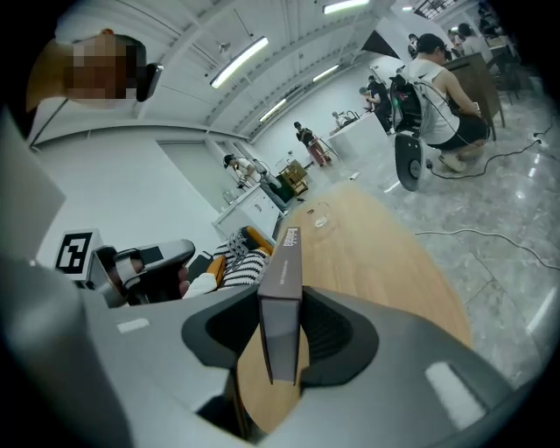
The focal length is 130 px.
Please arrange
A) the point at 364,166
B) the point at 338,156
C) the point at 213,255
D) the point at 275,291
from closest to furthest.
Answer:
the point at 275,291, the point at 213,255, the point at 364,166, the point at 338,156

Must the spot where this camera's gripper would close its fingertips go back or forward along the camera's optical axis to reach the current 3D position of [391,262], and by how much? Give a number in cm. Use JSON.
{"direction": "forward", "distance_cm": 10.1}

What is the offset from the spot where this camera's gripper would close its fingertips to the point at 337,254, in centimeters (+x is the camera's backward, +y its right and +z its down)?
(-22.8, 16.9, 2.9)

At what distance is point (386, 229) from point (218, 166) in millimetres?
3355

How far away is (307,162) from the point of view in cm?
462.2

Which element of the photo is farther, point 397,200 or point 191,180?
point 191,180

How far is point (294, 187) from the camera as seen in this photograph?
298.3 centimetres

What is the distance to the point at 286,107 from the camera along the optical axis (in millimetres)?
3866

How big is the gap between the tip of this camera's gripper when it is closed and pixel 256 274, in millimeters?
774

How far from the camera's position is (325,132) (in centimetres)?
405.0

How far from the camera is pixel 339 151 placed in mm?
2837

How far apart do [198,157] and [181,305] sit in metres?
3.182

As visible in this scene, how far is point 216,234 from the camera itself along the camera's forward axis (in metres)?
1.565

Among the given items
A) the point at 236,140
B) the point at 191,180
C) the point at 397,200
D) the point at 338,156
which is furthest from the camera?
the point at 236,140

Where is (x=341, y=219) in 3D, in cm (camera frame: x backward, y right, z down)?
(-43.7, 22.6, -1.7)

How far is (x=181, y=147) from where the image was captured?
205.0 centimetres

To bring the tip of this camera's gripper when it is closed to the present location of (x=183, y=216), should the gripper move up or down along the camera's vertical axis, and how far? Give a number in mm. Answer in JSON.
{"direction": "up", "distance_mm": 138}

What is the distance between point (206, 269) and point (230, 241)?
14.46 inches

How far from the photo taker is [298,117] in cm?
394.0

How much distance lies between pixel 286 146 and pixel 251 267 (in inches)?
189.70

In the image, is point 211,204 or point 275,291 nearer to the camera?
point 275,291

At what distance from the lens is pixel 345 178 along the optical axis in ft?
6.041

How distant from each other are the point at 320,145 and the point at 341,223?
393.2 centimetres

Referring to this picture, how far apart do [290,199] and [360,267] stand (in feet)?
9.856

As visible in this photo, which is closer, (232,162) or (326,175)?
(232,162)

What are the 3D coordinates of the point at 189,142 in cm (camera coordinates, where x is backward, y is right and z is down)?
(-233.4, -197.8, -183.8)

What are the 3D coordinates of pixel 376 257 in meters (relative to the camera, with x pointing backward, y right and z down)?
(-0.242, 0.215, 0.073)
